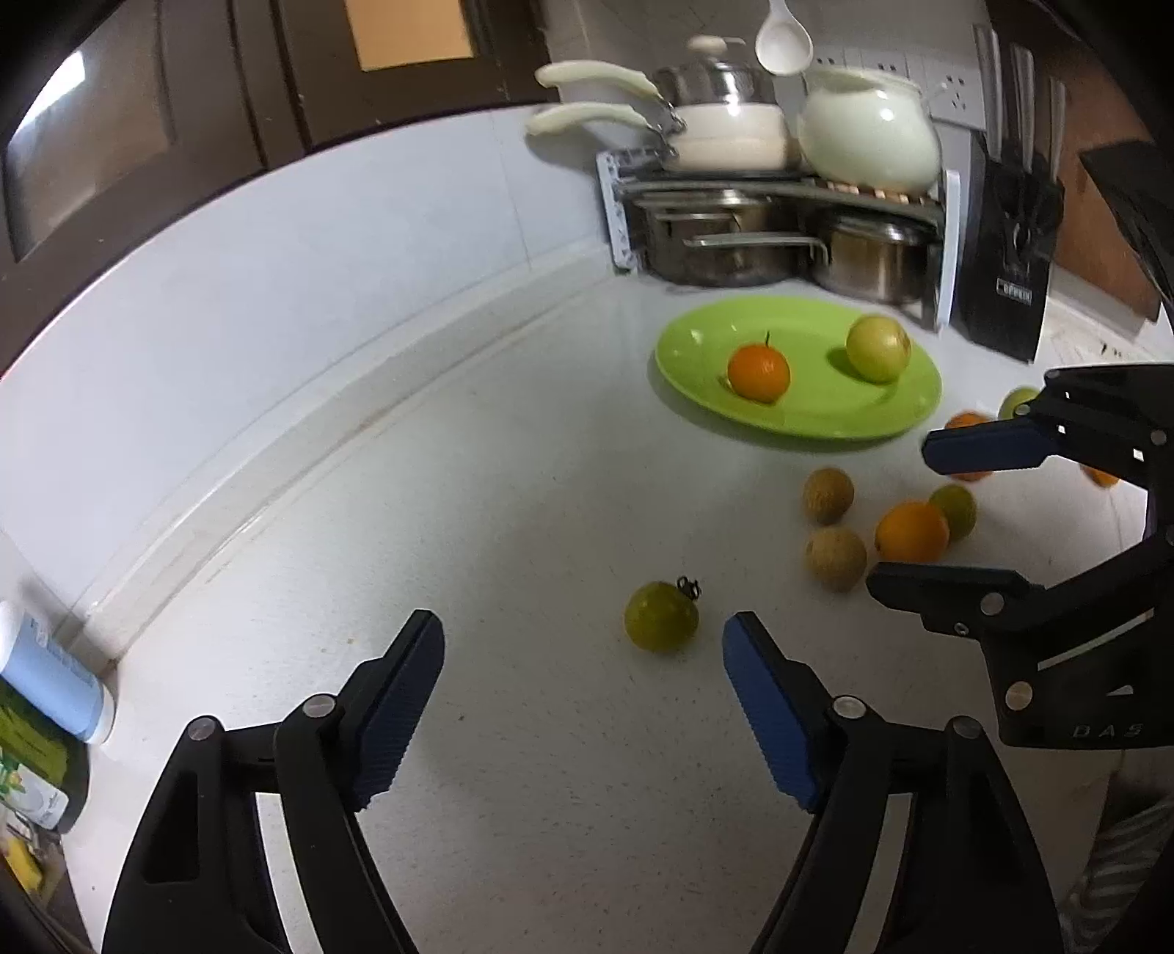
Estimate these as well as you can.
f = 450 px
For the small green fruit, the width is 3.0 centimetres.
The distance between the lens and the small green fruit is 16.3 centimetres.
